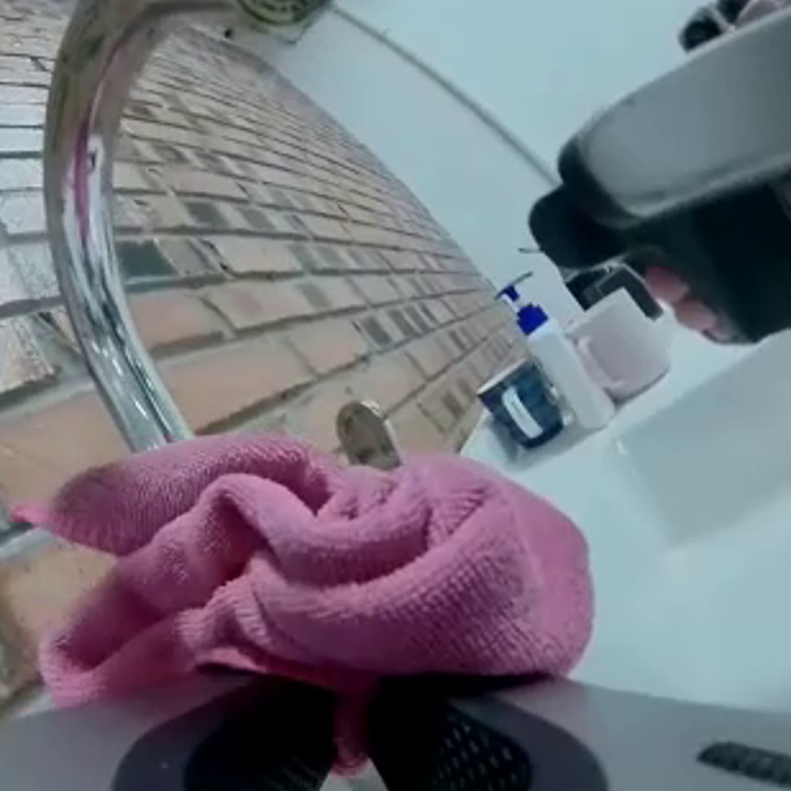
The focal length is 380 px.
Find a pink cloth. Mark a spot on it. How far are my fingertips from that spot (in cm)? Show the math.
Where the fingertips would meet: pixel (369, 630), depth: about 11.0 cm
Pink cloth: pixel (272, 559), depth: about 9.4 cm
Forward = object depth - fingertip depth = 9.4 - 11.0 = -1.6 cm
Right of the fingertips: about -2.6 cm
Down from the fingertips: about -2.7 cm
Distance = sqrt(forward^2 + right^2 + down^2) = sqrt((-1.6)^2 + (-2.6)^2 + (-2.7)^2) = 4.1 cm
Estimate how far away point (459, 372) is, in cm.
57.0
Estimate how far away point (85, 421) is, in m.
0.182
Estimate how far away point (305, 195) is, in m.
0.550
